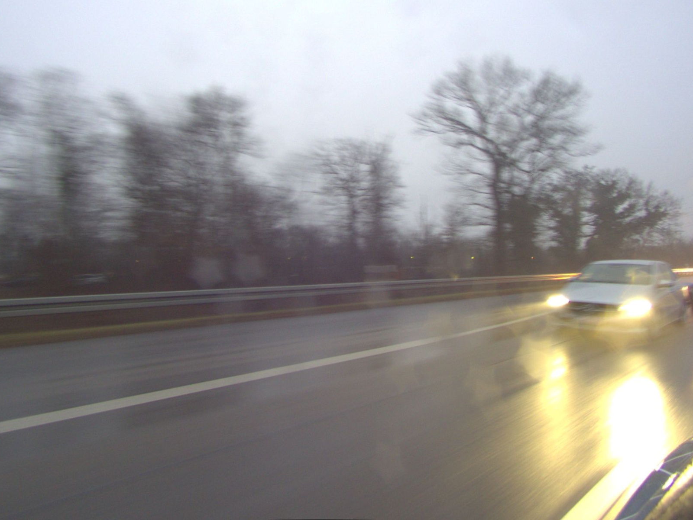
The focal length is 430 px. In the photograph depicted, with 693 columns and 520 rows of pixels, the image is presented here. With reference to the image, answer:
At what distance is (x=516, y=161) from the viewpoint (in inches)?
1742

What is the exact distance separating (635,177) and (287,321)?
241 ft

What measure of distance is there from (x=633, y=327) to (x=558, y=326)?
1462 mm

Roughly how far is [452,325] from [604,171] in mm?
75029

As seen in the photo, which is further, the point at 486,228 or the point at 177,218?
the point at 486,228

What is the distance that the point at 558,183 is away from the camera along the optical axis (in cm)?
4599

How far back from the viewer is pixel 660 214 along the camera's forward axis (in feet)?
224

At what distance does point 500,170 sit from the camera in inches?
1797

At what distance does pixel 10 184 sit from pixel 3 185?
1.48 meters

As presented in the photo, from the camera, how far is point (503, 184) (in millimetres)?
45863

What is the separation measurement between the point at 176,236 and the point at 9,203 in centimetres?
2545

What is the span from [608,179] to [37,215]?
261 ft

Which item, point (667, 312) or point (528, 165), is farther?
point (528, 165)

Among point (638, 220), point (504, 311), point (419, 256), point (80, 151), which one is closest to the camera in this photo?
point (504, 311)

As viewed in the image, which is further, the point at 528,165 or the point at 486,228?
the point at 528,165

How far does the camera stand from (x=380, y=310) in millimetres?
12203

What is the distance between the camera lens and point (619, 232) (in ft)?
228

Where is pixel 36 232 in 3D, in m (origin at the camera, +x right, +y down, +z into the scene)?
(-24.66, -2.08, 32.87)

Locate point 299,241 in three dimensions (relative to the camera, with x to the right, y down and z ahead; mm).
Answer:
(-4116, -1507, 36910)

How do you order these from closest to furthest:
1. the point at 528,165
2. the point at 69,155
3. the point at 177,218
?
1. the point at 177,218
2. the point at 69,155
3. the point at 528,165

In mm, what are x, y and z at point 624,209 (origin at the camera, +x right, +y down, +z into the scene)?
(43838, -7688, 70413)

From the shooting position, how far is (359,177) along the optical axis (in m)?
58.6

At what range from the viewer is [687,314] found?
1030 centimetres
